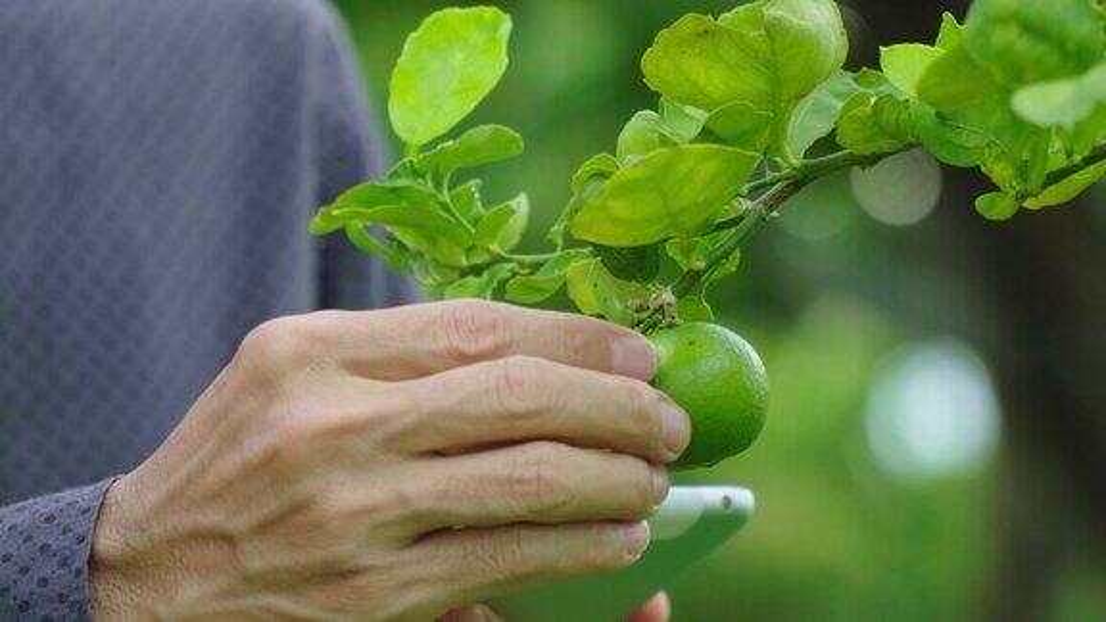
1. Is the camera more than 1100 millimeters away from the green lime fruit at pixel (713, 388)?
no
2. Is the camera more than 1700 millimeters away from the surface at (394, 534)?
no
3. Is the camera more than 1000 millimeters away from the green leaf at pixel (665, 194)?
no
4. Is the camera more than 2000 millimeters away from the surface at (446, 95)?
no
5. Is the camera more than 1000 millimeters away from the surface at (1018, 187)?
no
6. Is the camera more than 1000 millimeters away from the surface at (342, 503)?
no
